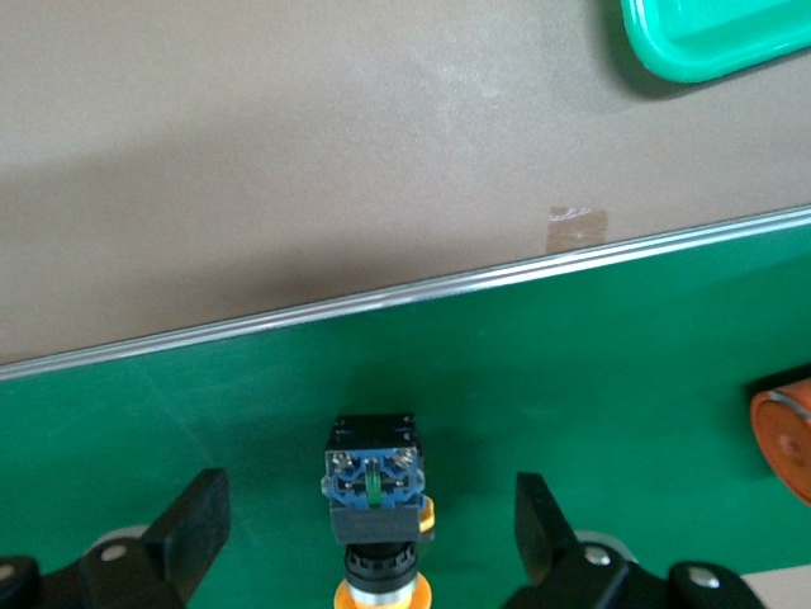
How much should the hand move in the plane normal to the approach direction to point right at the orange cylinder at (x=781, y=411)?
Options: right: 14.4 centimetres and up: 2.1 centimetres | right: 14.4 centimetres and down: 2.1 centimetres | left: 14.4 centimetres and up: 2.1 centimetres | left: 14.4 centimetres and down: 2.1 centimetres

right: 14.4 centimetres and up: 2.1 centimetres

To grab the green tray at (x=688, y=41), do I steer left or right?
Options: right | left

right

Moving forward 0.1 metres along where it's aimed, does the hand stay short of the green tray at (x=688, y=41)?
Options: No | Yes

No

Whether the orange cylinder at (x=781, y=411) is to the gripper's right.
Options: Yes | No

Yes

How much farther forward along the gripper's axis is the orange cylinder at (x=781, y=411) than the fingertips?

1.1 centimetres.

